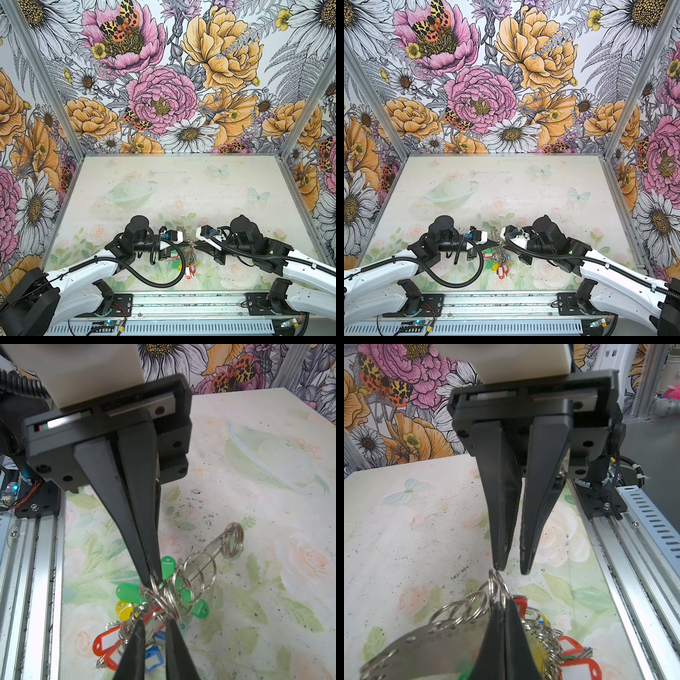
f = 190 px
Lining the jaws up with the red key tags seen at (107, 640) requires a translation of 5.6 cm to the left and 13.7 cm down.
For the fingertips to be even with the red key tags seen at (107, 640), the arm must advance 8.3 cm.
